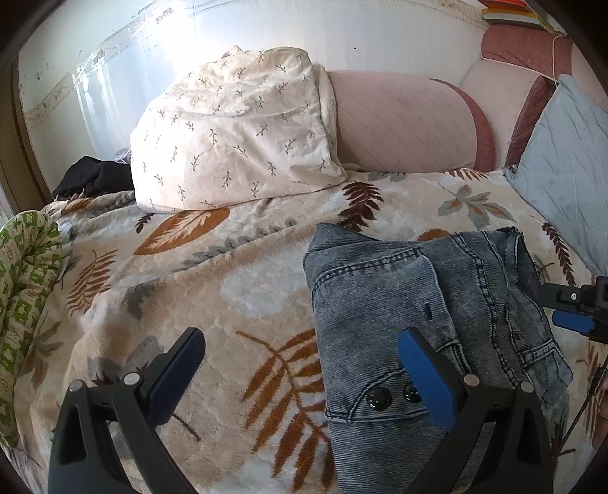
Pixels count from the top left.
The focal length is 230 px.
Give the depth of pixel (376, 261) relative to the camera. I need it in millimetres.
Around 167 mm

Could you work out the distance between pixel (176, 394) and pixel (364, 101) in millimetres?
Around 491 mm

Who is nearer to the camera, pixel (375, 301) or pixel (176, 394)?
Pixel (176, 394)

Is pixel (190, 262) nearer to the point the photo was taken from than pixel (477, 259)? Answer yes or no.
No

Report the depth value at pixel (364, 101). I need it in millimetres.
Around 360 mm

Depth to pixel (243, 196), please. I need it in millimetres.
Around 343 mm

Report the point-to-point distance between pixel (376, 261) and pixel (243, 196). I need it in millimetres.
Around 248 mm

